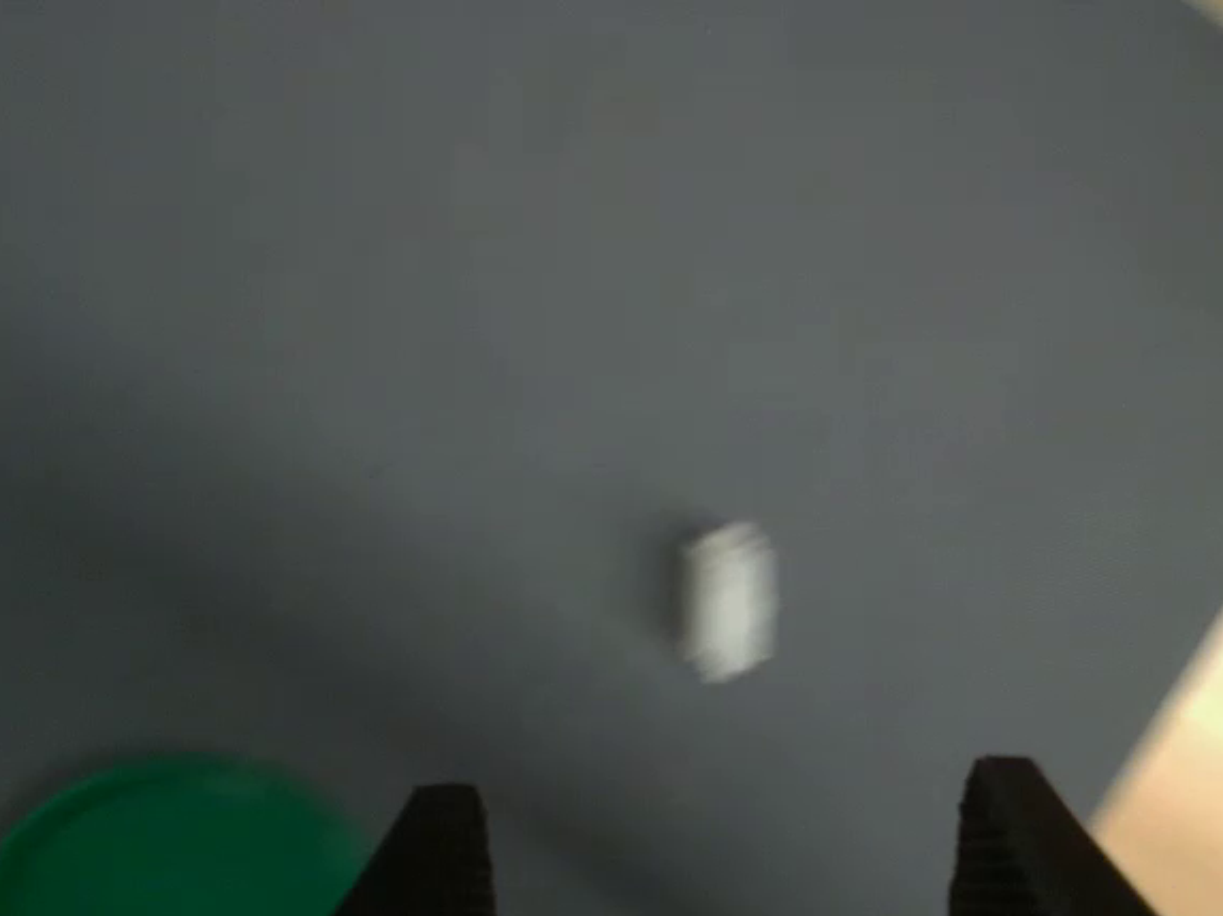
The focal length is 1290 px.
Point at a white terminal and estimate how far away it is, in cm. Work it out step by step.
Location: (728, 564)
Opposite edges: (684, 602), (775, 602)
Apparent size = 775 - 684 = 91 px
True size ≈ 2.0 cm
Distance from the camera = focal length × true size / apparent size = 1290 × 2.0 / 91 = 28.4 cm
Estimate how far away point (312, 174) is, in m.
0.262
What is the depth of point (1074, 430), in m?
0.285
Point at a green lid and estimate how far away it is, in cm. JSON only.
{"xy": [163, 891], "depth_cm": 27.2}
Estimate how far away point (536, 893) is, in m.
0.283
